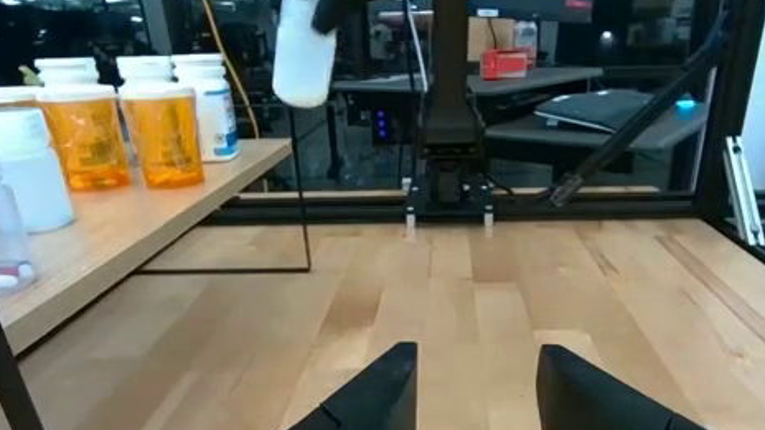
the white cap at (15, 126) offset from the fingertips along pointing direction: 7.0 in
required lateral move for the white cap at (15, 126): Left
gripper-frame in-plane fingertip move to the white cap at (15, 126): Left: 8.7 in and up: 1.4 in
